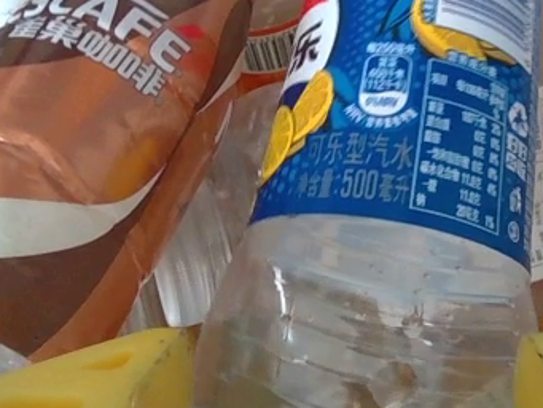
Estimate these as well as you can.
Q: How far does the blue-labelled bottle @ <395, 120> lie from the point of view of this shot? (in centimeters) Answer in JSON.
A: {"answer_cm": 11.3}
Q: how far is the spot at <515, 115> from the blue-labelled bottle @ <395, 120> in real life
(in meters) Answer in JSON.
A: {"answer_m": 0.026}
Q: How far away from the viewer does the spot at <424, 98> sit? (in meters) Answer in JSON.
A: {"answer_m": 0.113}
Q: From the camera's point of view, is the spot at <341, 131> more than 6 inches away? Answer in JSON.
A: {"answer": false}
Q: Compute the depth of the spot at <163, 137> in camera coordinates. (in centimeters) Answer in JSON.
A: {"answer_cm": 13.9}
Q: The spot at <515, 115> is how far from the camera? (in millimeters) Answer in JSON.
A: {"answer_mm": 118}
